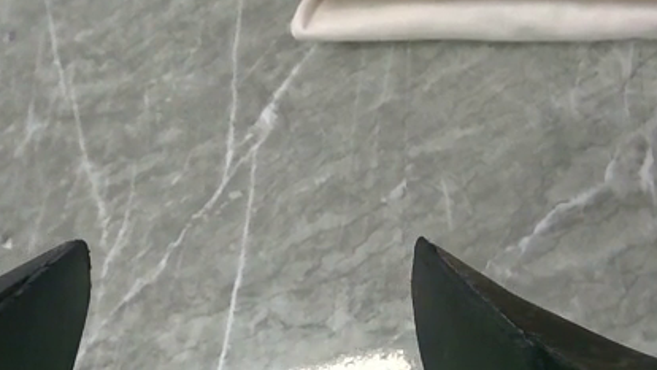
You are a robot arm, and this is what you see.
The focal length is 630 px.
The cream-white t-shirt at (527, 21) — how far ahead of the fingertips along the approach axis, in centimetres? Return JSON.
Answer: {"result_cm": 19.1}
In which lateral direction, left or right, does the cream-white t-shirt at (527, 21) sit relative to the gripper? Return JSON.
Answer: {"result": "right"}
